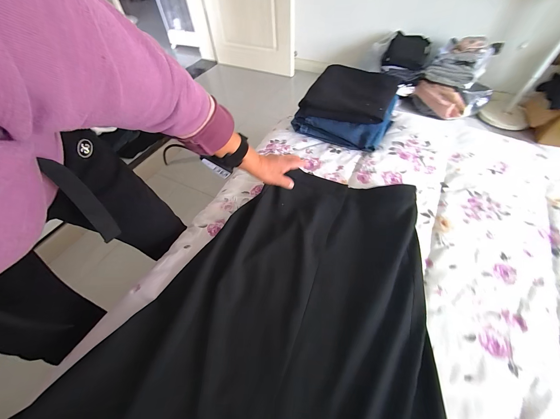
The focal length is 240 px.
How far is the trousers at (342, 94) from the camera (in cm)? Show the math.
Opposite edges: (309, 87), (389, 104)
Real size: about 25.5 cm
Apparent size = sqrt((389 - 309)^2 + (104 - 87)^2) = 82 px
Distance from the camera = focal length * real size / apparent size = 240 * 25.5 / 82 = 74.6 cm
